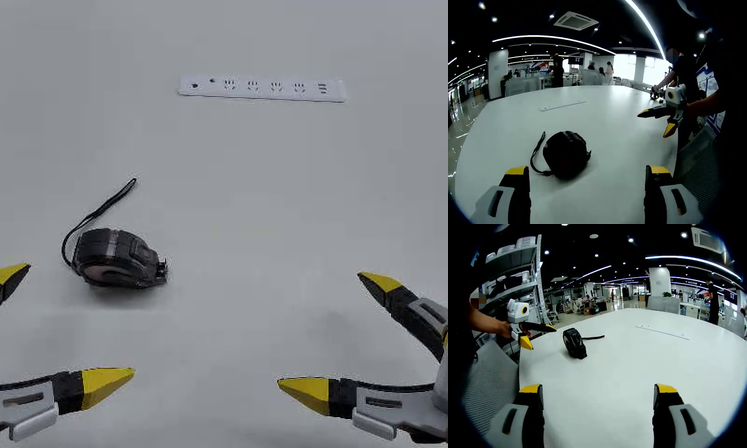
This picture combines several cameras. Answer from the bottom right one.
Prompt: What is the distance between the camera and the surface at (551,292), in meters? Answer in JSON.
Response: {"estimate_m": 5.210}

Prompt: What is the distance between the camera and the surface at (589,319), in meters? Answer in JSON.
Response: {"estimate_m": 0.779}

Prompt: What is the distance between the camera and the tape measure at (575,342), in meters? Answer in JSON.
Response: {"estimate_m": 0.296}

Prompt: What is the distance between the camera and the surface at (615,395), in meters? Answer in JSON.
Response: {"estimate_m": 0.173}

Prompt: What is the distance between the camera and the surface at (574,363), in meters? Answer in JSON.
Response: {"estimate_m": 0.286}

